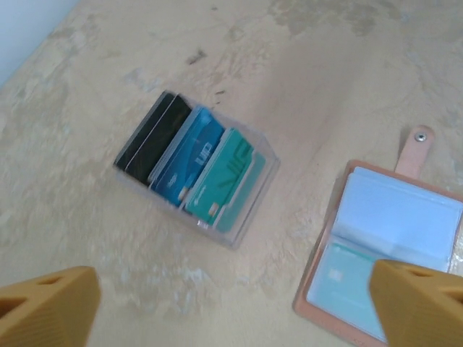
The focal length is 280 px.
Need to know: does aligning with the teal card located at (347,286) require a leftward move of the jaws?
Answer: No.
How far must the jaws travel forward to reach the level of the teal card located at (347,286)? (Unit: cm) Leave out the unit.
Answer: 10.2
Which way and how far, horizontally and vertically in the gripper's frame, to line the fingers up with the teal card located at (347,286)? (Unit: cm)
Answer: 9.9 right, then 12.0 down
